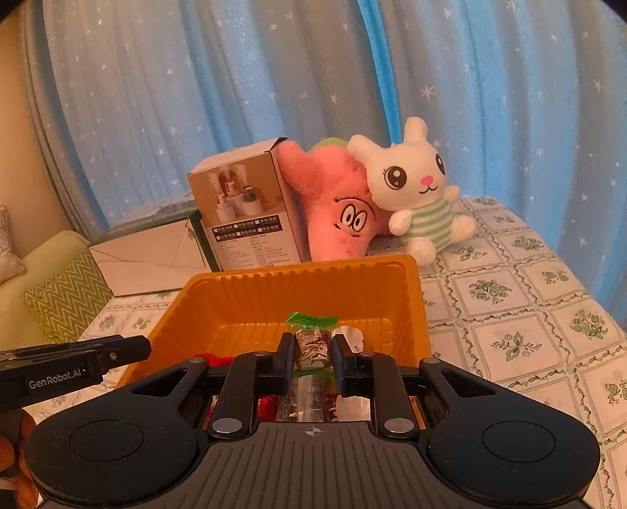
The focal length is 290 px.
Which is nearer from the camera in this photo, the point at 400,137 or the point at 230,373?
the point at 230,373

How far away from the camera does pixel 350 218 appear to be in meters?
0.399

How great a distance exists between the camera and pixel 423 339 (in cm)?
20.2

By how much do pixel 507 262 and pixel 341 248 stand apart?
231mm

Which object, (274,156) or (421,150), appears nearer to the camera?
(421,150)

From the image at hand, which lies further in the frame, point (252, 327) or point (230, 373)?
point (252, 327)

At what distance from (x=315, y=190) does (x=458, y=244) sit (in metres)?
0.224

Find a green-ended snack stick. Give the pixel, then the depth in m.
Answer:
(312, 341), 0.138 m

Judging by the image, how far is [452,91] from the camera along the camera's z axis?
0.417 metres

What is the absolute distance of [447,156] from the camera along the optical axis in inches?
19.48

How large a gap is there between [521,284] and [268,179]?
35.7cm

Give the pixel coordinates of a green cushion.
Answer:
(67, 298)

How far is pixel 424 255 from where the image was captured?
0.350 meters

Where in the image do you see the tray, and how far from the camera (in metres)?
[314, 286], 0.318 metres

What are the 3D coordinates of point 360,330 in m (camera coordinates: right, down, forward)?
(0.049, 0.062, 0.297)

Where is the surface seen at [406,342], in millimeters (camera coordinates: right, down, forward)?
(78, 60, 232)

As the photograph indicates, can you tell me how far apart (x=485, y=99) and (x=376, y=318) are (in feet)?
1.596

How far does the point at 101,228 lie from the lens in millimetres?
1100

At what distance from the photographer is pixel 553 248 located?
22.02 inches

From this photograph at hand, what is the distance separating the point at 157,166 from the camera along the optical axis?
789 mm
